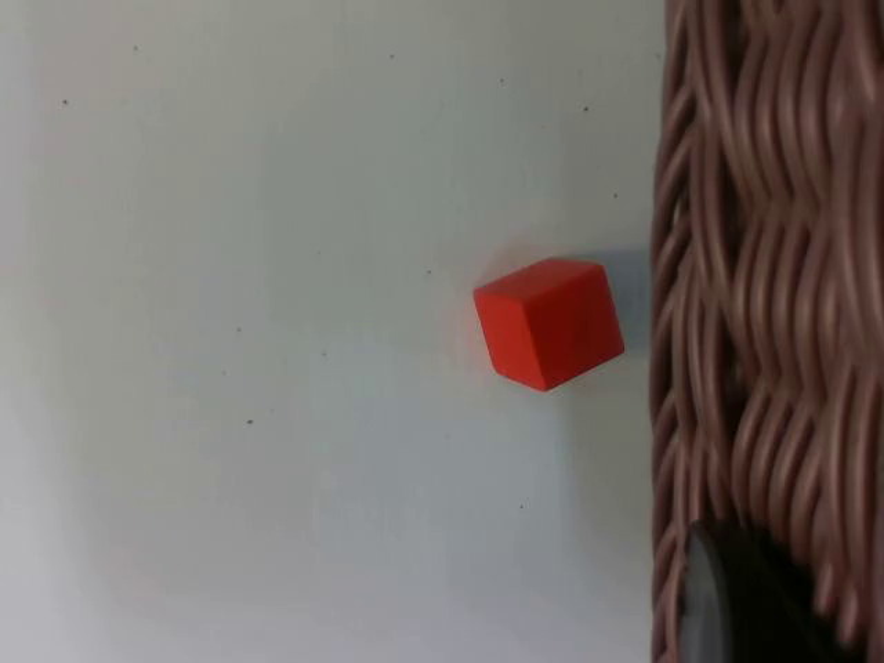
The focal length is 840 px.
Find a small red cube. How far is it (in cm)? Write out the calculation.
Position in the image: (547, 321)
Edges: (487, 343), (614, 304)
Span in the image = √((614 − 487)² + (343 − 304)²) = 133 px
Physical span ≈ 3.9 cm
Depth = focal length × physical span ÷ span in the image = 840 × 3.9 ÷ 133 = 24.6 cm
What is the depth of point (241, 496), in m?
0.23
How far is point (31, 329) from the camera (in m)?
0.21
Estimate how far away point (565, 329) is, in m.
0.24
